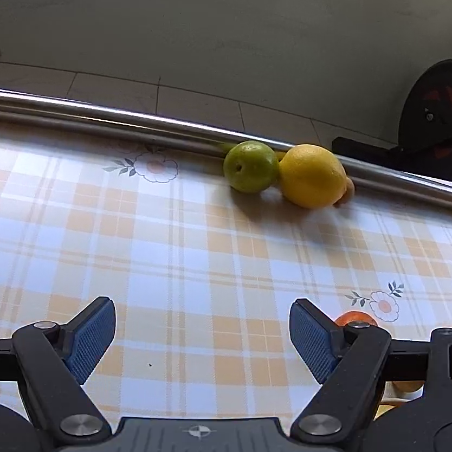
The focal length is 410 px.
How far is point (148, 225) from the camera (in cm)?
30.6
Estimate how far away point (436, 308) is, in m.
0.323
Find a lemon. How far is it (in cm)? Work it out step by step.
Location: (311, 172)
Edges: (313, 144), (313, 208)
Size in the image = 208 - 144 = 64 px
True size: about 5.6 cm
Distance from the camera = focal length * true size / size in the image = 410 * 5.6 / 64 = 35.9 cm
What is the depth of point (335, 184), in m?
0.341
